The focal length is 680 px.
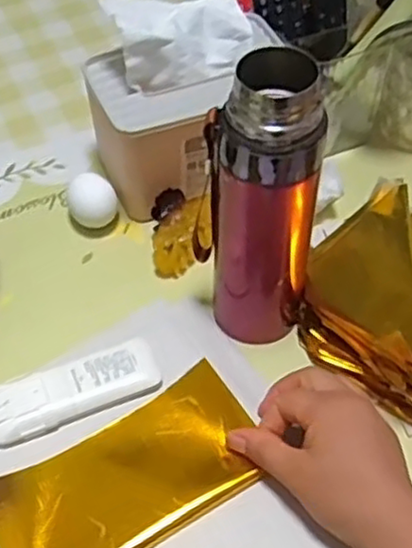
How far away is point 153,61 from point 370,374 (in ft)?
0.98

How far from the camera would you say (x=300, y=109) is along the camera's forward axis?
15.24 inches

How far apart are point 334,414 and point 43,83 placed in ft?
1.66

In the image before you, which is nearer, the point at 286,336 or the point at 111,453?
the point at 111,453

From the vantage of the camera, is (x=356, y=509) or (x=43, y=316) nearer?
(x=356, y=509)

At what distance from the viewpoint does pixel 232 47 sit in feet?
1.93

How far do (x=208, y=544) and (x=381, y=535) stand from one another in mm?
105

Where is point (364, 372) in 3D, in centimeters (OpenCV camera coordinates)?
(11.5, 7.3, 49.2)

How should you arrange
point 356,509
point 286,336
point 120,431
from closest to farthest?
point 356,509 < point 120,431 < point 286,336

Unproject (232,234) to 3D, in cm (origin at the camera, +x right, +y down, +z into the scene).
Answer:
(1.8, -2.5, 46.3)

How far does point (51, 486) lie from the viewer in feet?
1.42

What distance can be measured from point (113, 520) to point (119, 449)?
51 millimetres

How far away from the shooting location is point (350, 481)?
384mm

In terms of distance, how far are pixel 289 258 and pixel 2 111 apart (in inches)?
15.58

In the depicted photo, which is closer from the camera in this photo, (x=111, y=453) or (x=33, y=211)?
(x=111, y=453)

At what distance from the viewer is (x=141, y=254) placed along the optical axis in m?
0.58

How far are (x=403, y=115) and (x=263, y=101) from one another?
0.971 feet

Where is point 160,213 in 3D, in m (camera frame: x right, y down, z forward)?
(-0.039, -0.050, 0.576)

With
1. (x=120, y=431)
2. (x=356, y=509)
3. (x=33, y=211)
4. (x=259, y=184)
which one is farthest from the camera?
(x=33, y=211)

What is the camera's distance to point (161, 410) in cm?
46.8

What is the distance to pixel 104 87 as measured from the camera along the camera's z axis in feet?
1.88

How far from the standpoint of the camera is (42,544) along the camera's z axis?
0.40 metres

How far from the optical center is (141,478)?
0.44 meters
